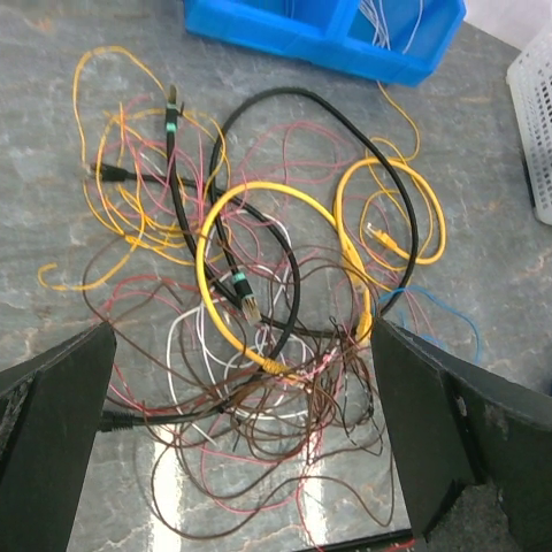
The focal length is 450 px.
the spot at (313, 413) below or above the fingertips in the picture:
below
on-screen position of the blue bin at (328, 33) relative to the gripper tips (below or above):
above
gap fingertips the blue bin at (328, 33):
0.416 meters
